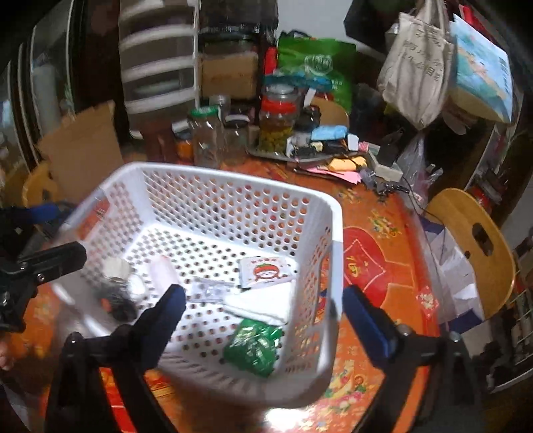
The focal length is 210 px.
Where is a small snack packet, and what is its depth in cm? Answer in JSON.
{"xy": [258, 271], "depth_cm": 25.5}
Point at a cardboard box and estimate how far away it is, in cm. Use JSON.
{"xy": [232, 74], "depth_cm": 67.8}
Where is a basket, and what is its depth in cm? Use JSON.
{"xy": [204, 218], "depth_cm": 29.0}
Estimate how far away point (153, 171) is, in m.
0.252
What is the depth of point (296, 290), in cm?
25.8
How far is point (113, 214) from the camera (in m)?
0.239
